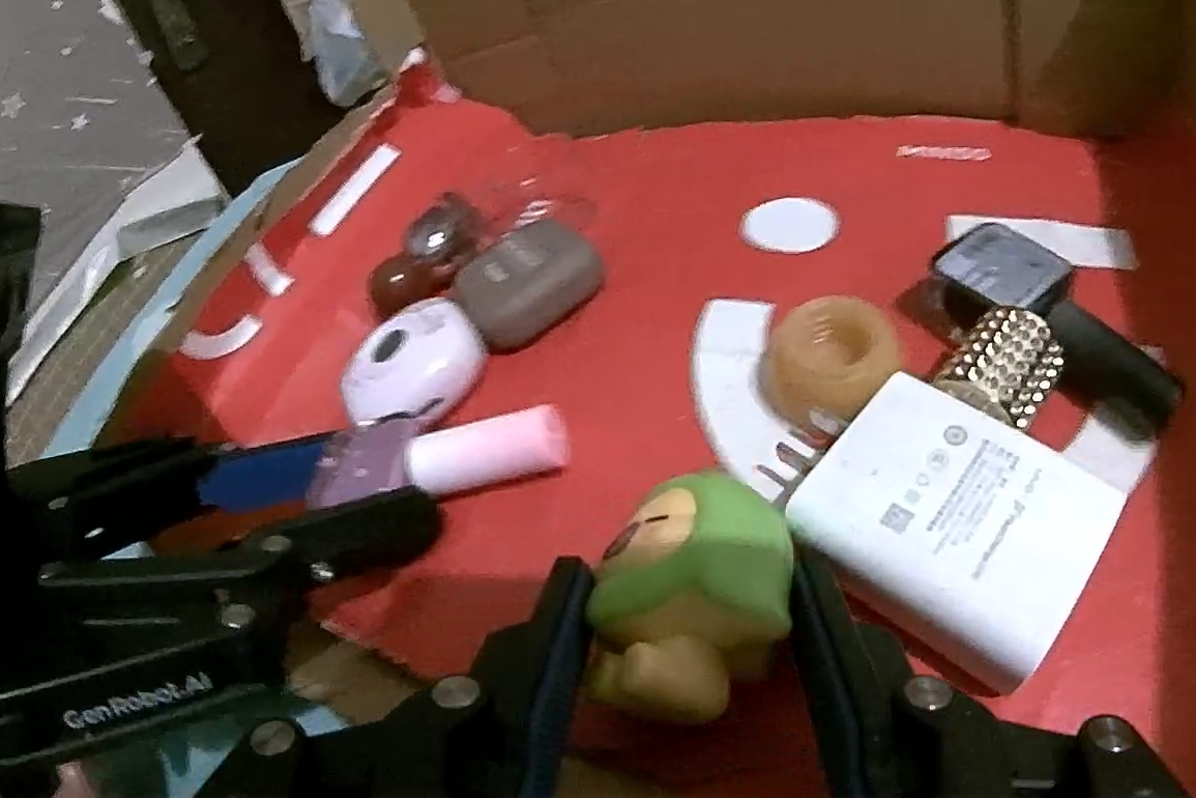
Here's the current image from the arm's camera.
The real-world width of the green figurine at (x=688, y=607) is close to 0.033 meters.
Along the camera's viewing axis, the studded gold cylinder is 0.132 meters out.
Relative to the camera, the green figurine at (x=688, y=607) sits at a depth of 0.098 meters.
